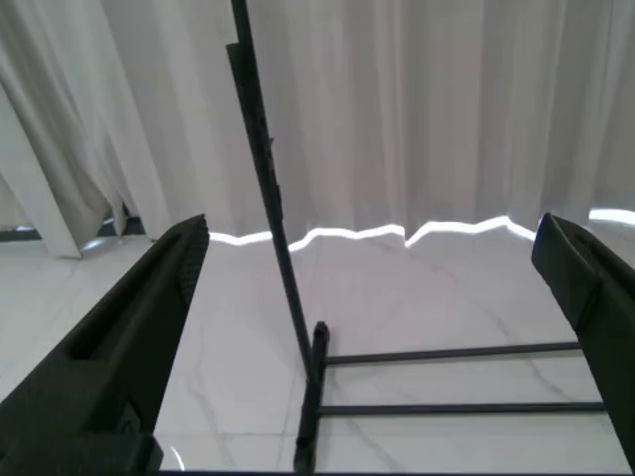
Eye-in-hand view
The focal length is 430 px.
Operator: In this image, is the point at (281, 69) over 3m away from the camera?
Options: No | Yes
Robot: No
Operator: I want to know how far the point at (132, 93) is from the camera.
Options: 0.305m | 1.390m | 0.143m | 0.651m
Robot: 1.390m
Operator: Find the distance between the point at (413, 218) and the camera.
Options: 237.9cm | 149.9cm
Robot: 149.9cm
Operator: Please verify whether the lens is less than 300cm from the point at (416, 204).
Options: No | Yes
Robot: Yes
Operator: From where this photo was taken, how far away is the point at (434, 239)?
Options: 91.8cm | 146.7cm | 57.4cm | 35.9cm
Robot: 146.7cm
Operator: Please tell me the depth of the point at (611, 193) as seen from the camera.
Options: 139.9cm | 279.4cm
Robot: 139.9cm
